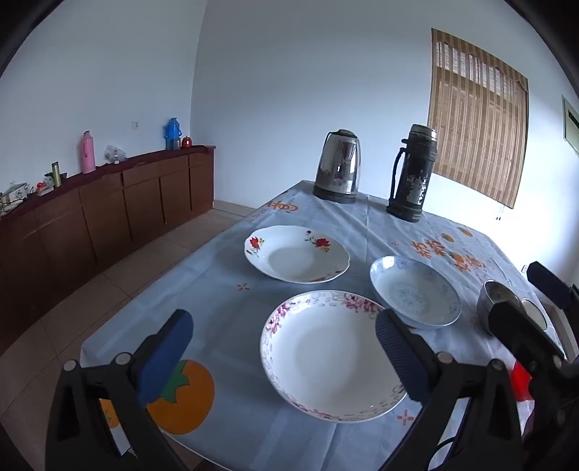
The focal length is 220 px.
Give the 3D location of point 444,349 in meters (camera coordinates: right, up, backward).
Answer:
(0.231, -0.145, -0.229)

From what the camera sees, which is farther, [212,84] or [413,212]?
[212,84]

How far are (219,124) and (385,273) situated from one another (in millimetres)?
2463

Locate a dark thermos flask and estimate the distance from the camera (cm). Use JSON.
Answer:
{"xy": [413, 174], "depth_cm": 60.0}

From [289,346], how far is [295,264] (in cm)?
16.8

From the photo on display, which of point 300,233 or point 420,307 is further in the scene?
point 300,233

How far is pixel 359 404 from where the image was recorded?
0.548 feet

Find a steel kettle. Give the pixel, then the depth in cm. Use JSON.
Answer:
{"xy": [338, 167], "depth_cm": 68.7}

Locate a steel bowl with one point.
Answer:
(496, 298)

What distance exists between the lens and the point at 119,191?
1.370m

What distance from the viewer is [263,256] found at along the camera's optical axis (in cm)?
37.5

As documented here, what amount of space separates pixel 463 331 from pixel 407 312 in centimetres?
11.7

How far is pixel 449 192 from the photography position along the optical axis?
1.565m

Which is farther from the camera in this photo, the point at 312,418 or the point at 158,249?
the point at 158,249

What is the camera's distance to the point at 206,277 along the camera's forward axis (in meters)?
0.323

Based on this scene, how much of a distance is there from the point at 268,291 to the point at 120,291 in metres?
1.511

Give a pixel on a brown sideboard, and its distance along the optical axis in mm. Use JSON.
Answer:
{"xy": [109, 203], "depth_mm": 1308}

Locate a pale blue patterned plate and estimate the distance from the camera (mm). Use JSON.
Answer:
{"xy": [416, 290], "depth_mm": 338}

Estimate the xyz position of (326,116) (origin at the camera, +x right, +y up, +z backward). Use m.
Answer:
(0.397, 1.185, -1.726)

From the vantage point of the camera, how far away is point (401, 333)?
0.083m

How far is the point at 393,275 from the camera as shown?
365mm

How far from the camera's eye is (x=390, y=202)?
27.53 inches
